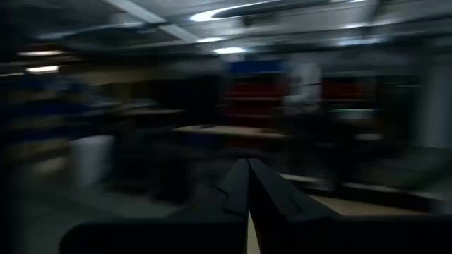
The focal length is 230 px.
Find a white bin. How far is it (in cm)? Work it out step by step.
Pixel: (92, 147)
Opposite edges: (91, 136), (97, 182)
Span in pixels = √((97 − 91)² + (182 − 136)²) = 46 px
Real span ≈ 64.7 cm
Depth = focal length × real span ÷ span in pixels = 230 × 64.7 ÷ 46 = 323.5 cm
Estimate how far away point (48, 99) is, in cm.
353.4
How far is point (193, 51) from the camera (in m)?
4.460
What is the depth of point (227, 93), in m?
4.103
